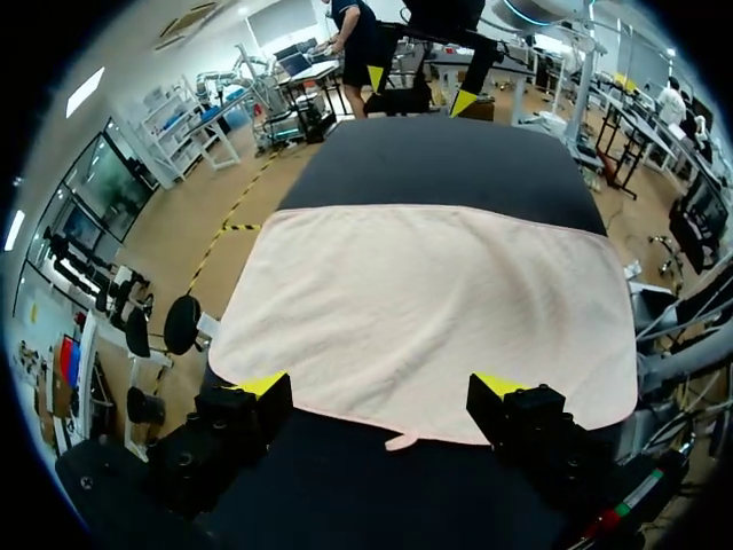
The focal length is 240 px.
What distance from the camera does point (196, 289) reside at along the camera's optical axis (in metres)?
1.39

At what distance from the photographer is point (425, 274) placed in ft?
1.09

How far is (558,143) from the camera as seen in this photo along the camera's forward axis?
44.1 centimetres

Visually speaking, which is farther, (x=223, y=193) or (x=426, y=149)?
(x=223, y=193)

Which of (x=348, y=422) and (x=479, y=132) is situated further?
(x=479, y=132)

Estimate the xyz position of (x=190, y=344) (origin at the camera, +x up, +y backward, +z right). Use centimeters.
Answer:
(-26.9, -82.3, -82.5)

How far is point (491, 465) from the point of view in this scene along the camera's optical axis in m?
0.20

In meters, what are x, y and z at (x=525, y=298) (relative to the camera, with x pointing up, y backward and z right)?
(-0.020, -0.287, 0.203)

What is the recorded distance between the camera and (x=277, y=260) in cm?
38.9

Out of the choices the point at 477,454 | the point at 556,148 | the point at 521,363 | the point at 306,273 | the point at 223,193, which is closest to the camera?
the point at 477,454

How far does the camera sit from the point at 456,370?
0.27m

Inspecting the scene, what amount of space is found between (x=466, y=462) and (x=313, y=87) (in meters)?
4.18

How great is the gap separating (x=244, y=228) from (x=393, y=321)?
1661 mm

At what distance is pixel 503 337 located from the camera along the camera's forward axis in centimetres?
27.3

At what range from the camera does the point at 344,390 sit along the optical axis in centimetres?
27.4

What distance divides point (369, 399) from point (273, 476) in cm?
18.6

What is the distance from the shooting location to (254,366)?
30.4cm

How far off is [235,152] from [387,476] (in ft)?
9.77

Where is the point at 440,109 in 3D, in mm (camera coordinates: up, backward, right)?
(1428, -1561, 524)

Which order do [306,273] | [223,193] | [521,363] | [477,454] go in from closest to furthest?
[477,454] → [521,363] → [306,273] → [223,193]

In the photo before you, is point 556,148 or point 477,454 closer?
point 477,454

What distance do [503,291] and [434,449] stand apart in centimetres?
22.1

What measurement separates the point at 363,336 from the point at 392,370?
0.06 m
